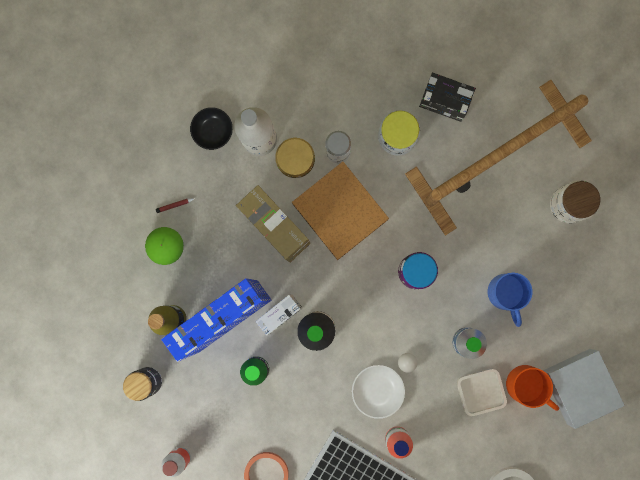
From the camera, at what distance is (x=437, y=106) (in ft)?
7.711

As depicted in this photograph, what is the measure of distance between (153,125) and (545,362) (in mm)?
993

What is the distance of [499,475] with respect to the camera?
2.364m

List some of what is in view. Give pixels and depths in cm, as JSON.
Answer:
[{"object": "jar", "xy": [418, 270], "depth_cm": 228.2}, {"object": "bottle", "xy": [255, 131], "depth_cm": 220.1}]

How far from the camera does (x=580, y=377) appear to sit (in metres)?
2.312

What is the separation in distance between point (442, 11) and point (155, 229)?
2.572 feet

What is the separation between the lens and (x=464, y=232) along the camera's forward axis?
2414 mm

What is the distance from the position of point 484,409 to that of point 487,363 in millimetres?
98

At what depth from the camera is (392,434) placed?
7.538 ft

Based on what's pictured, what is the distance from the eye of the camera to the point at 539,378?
2392 millimetres

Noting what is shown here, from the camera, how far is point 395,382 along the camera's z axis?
239.0cm

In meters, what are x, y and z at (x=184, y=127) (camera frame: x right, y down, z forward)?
(-0.296, -0.246, 2.435)

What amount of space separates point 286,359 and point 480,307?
434 millimetres

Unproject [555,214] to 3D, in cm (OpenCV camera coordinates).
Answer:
(50.4, -5.5, 238.4)

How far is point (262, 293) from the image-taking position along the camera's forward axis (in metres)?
2.258
